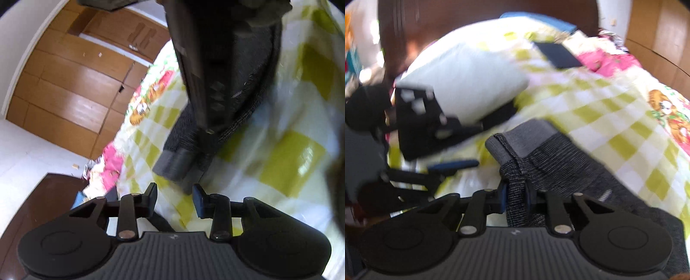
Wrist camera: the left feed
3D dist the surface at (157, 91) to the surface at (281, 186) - 27.7in
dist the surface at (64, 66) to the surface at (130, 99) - 46.7in
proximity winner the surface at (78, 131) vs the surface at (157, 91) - The surface at (157, 91)
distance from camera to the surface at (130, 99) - 87.6in
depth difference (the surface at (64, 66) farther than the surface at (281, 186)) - 63.2in
